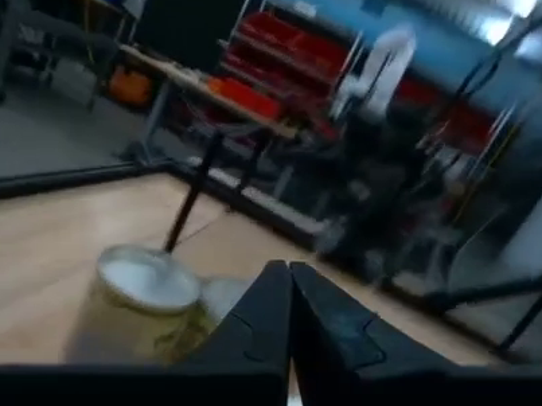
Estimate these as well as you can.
Query: Distance of the spot at (30, 10) from the lens (centimeters)? Reply in plain English.
Result: From the lens, the spot at (30, 10) is about 327 centimetres away.
Query: So how far away from us is the spot at (277, 348) in this picture (centimeters)? Reply in plain English.
Result: Along the camera's viewing axis, the spot at (277, 348) is 6 centimetres out.
Query: Please report the distance between the lens and the spot at (269, 20). (Unit: centimeters) Reply in plain English.
Result: The spot at (269, 20) appears at a camera distance of 409 centimetres.
